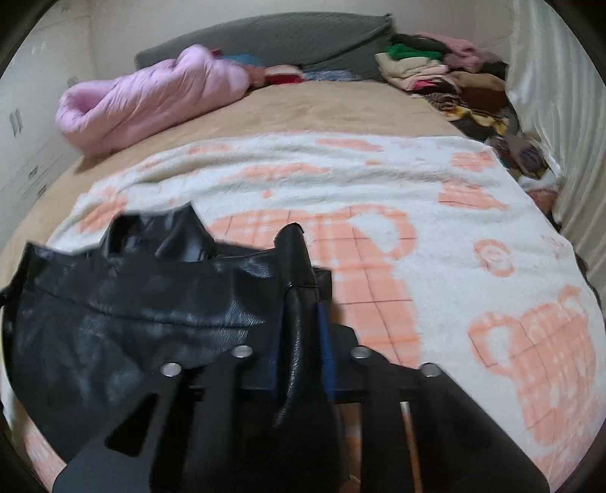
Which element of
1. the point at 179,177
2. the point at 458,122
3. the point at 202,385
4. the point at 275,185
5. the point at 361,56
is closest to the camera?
the point at 202,385

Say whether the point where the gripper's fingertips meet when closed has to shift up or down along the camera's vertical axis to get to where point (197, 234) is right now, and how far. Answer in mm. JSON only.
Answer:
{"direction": "up", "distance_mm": 51}

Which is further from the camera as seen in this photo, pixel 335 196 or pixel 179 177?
pixel 179 177

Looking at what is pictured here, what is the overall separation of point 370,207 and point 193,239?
0.689 ft

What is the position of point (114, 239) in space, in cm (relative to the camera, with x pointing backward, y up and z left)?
(-22.3, 1.2, 23.6)

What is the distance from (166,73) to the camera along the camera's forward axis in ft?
1.851

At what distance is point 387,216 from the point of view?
266 mm

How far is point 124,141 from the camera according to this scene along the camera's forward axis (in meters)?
0.634

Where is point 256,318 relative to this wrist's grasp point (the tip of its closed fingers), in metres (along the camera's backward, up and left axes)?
(-0.009, -0.007, 0.030)

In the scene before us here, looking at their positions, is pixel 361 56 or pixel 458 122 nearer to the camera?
pixel 458 122

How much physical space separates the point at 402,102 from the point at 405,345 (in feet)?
3.299

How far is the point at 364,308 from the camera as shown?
7.45 inches

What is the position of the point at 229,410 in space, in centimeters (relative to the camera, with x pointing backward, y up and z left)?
(-4.9, -4.3, 1.9)

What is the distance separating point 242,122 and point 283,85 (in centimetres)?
78.8

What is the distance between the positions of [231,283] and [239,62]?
1292 millimetres

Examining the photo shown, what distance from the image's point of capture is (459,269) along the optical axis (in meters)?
0.204

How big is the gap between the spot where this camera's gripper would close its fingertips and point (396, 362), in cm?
9.1

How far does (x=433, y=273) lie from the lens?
8.09 inches

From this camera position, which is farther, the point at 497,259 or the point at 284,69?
the point at 284,69

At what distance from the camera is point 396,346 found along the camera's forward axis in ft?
0.531

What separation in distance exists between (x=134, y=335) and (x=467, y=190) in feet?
1.510

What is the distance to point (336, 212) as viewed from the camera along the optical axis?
277mm

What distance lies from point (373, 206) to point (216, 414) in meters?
0.276

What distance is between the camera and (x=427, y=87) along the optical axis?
0.952m

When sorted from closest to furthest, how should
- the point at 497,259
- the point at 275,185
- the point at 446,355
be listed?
the point at 446,355, the point at 497,259, the point at 275,185

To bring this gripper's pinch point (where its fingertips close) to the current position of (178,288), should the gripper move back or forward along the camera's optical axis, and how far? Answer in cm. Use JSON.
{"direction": "forward", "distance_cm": 2.9}

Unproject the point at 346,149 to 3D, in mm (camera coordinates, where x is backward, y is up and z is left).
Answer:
(-395, 183, -82)
